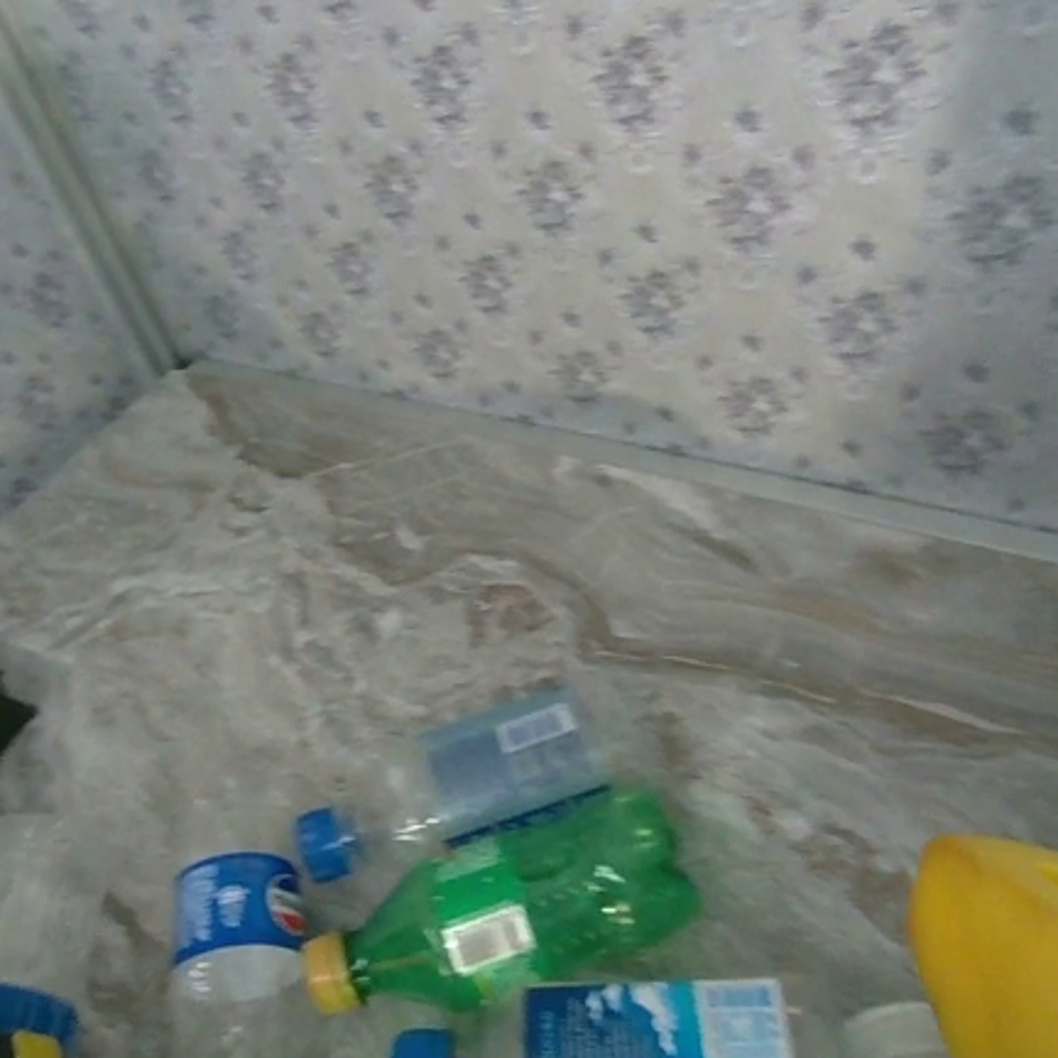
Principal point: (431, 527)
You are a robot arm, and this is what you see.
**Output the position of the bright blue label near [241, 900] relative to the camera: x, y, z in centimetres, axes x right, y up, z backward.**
(-8.0, -15.7, -40.1)

